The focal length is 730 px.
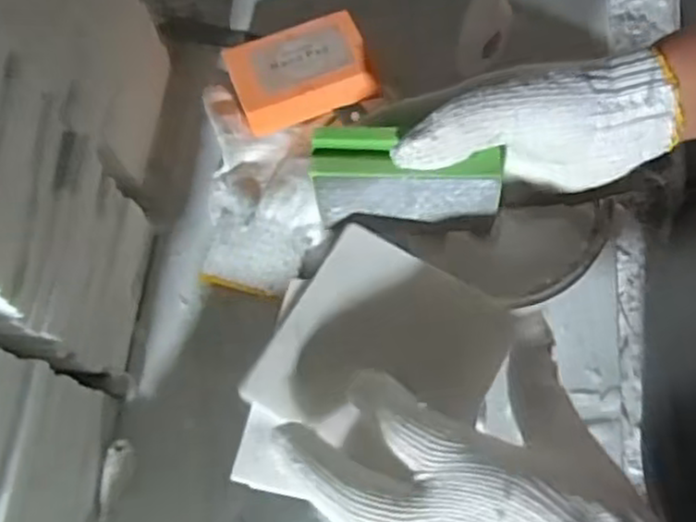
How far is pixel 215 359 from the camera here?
472 millimetres

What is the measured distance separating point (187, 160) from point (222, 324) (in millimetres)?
121

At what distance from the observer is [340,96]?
0.49 m

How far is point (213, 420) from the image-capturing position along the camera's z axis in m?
0.46

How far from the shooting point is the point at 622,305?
46.6 centimetres

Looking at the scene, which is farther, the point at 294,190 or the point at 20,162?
the point at 294,190

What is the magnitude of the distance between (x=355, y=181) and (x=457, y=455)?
0.458ft

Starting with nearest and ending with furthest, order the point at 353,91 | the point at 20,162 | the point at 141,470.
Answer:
the point at 20,162, the point at 141,470, the point at 353,91

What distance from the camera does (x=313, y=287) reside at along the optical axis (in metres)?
0.36

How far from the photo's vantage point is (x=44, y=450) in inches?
14.76

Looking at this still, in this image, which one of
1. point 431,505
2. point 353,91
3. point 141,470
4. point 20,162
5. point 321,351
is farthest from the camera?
point 353,91

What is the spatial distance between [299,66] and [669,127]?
0.24 metres

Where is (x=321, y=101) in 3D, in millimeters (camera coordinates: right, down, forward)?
(-17, -109, 488)

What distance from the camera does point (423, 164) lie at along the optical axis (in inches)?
13.29

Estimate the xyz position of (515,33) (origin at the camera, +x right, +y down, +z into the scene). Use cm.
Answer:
(12.5, -16.9, 52.4)

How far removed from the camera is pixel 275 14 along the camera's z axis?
0.55 meters

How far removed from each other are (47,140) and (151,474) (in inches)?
8.20

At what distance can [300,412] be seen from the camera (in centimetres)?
34.1

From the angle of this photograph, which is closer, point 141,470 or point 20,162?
point 20,162

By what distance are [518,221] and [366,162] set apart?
145mm

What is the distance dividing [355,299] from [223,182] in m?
0.18

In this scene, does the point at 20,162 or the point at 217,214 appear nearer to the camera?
the point at 20,162

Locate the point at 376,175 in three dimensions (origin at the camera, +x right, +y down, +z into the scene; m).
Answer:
(0.015, -0.042, 0.347)
